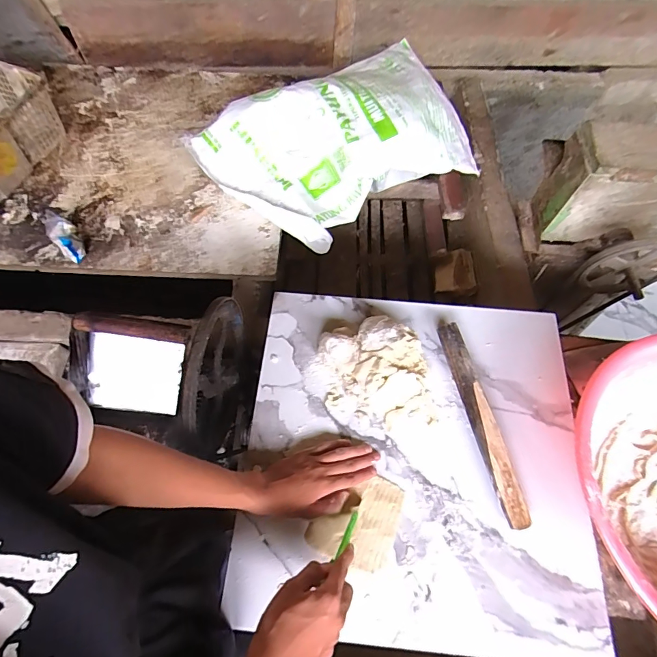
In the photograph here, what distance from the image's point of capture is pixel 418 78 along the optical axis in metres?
1.03

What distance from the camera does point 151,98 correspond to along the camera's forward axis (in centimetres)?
116.3

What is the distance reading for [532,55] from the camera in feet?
4.53

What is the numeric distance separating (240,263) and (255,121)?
1.087 feet

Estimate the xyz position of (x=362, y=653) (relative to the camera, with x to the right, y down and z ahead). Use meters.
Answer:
(0.105, 0.988, 1.220)

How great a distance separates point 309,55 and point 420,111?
0.56 m

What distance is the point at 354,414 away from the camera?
614 millimetres

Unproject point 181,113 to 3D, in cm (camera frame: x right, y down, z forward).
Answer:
(-42.0, -61.3, 114.7)

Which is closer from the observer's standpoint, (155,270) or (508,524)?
(508,524)

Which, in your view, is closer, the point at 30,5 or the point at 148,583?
the point at 148,583

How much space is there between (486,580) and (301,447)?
0.977 ft

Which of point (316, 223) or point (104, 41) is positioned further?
point (104, 41)

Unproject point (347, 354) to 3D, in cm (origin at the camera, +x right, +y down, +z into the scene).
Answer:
(2.9, 4.0, 61.4)

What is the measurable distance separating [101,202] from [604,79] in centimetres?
166.4

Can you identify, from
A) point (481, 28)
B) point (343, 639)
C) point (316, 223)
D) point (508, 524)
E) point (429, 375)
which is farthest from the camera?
point (481, 28)

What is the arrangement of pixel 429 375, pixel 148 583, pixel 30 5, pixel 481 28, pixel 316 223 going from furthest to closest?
pixel 481 28
pixel 30 5
pixel 316 223
pixel 429 375
pixel 148 583

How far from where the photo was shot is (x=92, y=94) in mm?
1140

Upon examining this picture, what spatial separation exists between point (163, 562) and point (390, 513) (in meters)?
0.29

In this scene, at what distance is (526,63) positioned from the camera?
1.40 metres

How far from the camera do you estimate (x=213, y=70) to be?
4.138 feet

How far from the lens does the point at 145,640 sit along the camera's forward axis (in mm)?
379

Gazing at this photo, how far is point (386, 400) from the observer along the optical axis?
1.982 feet

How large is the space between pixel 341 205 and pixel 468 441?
653mm
